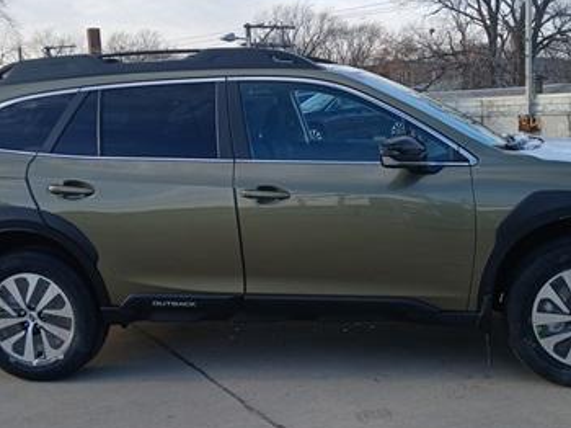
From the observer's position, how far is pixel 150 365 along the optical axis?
4517 millimetres

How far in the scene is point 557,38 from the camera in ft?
181

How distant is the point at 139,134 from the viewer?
420 cm

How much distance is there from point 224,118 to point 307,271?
3.06ft

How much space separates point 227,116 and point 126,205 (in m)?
0.71

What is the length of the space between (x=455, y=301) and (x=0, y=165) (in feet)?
8.41

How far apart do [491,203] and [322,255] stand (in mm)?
894

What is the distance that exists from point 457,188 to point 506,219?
0.93ft

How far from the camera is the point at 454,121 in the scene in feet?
13.5

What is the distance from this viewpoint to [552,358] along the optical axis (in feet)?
12.5

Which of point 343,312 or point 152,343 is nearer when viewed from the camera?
point 343,312

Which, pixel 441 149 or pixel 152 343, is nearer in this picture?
pixel 441 149

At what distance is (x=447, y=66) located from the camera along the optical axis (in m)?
55.0

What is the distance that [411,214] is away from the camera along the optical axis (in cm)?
381

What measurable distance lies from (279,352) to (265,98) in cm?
152

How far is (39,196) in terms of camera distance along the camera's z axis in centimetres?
418

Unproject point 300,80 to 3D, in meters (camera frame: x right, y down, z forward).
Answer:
(0.08, -0.71, 4.07)

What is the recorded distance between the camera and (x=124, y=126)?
4.22 metres

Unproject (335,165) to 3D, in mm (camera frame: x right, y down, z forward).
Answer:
(256, -247, 3918)

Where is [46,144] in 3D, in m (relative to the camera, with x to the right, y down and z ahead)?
(-1.32, -0.38, 4.27)
